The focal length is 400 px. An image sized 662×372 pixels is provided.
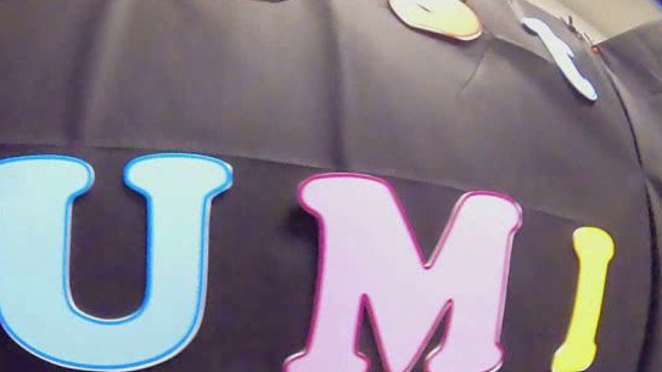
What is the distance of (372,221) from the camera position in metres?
0.515

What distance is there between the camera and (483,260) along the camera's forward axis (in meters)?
0.553

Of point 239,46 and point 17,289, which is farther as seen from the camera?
point 239,46

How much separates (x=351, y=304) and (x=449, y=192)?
23.9 centimetres

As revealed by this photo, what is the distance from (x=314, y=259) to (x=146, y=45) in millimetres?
414

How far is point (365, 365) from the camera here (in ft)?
1.561

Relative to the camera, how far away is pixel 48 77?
0.433 meters

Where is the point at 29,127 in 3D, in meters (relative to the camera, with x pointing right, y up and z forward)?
(-0.384, 0.117, 0.407)

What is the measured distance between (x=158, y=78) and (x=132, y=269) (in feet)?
0.980

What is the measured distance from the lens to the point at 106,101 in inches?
17.79

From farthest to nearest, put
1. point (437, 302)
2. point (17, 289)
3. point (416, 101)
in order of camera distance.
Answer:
point (416, 101)
point (437, 302)
point (17, 289)

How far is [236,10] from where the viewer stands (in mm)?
560

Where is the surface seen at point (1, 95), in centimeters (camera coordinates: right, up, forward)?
(-43.7, 18.5, 40.2)

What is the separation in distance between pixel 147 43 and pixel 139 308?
1.400 ft

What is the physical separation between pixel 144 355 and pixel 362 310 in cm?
28.7

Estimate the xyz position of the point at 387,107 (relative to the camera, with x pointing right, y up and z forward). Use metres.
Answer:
(0.092, 0.135, 0.582)

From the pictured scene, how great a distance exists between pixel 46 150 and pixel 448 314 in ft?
1.996

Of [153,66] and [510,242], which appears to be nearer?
[153,66]

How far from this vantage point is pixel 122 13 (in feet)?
1.636

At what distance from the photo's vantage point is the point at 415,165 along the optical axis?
567 millimetres

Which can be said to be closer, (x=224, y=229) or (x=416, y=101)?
(x=224, y=229)

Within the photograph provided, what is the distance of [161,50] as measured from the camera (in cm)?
49.9

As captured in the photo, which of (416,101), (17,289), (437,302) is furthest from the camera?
(416,101)
